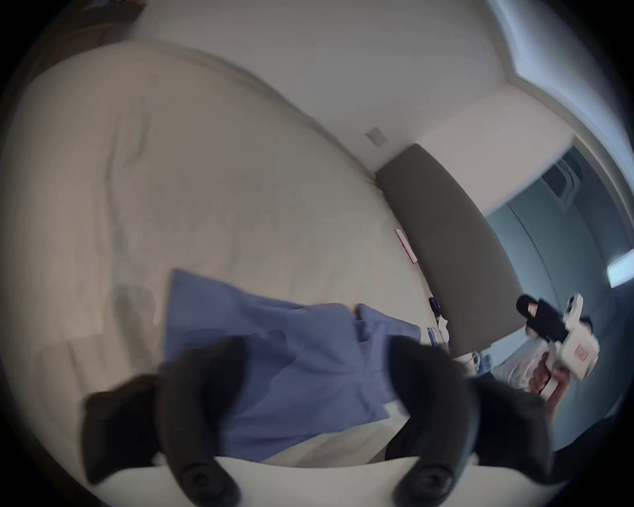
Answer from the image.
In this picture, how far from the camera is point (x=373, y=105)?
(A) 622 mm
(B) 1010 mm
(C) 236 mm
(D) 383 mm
(B) 1010 mm
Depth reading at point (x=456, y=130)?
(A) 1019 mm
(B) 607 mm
(A) 1019 mm
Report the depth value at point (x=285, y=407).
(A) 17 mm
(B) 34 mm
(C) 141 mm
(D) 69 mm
(C) 141 mm
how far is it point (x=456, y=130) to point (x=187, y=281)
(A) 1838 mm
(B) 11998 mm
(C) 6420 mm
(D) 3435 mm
(A) 1838 mm
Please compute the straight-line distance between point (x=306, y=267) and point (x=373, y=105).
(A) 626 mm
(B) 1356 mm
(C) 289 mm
(B) 1356 mm
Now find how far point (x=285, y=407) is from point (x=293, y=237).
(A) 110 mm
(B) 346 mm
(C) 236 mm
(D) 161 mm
(C) 236 mm
